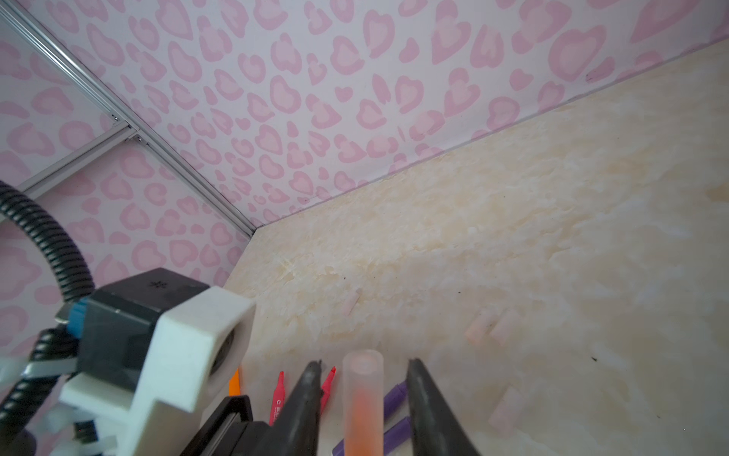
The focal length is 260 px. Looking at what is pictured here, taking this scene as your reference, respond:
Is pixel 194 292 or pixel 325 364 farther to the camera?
pixel 325 364

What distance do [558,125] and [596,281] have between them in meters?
0.269

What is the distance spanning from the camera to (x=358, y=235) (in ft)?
1.665

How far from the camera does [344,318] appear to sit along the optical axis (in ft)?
1.289

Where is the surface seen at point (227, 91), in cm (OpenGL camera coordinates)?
(-30.5, 29.0, -57.3)

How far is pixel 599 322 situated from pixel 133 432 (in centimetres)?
32.4

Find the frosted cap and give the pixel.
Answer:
(363, 390)

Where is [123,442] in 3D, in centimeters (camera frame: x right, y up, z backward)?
(-7.8, -6.5, -8.3)

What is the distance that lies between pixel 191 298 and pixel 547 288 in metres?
0.315

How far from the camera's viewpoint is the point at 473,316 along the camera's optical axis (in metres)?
0.292

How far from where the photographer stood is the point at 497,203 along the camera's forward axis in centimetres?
37.5

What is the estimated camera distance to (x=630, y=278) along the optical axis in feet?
0.780

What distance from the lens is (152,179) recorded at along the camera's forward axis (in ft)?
2.242

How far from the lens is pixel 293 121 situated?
59.1cm

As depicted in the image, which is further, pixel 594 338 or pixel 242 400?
pixel 594 338

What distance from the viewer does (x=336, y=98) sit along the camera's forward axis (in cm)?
53.6

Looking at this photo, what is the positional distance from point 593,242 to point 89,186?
0.926 m

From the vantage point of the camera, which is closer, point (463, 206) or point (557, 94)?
point (463, 206)
